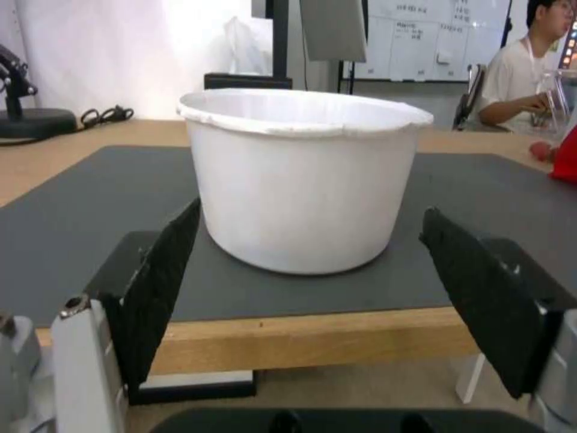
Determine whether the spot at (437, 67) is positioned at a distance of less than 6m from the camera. yes
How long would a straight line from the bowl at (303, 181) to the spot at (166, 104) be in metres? 0.693
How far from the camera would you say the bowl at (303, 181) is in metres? 0.213
